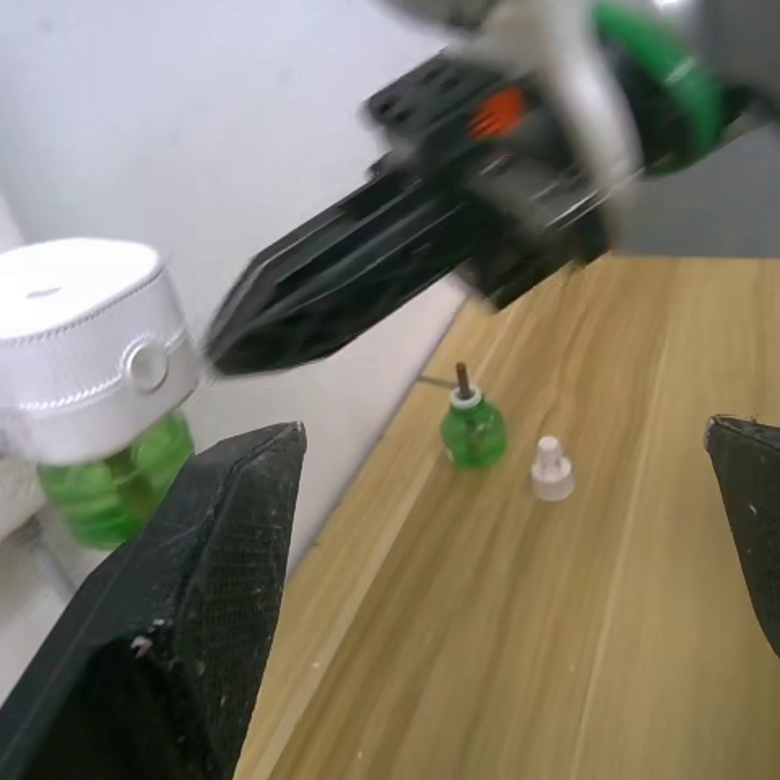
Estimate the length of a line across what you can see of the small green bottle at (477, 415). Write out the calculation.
Physical span ≈ 3.9 cm
Edge pixels: (446, 415), (501, 415)
Span in pixels = 501 - 446 = 55 px
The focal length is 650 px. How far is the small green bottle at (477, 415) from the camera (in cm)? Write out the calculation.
Distance = focal length · physical span / span in pixels = 650 · 3.9 / 55 = 46.1 cm
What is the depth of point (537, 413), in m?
0.49
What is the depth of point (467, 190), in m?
0.16
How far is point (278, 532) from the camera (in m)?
0.09
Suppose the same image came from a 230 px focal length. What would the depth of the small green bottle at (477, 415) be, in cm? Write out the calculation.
Distance = focal length · physical span / span in pixels = 230 · 3.9 / 55 = 16.3 cm
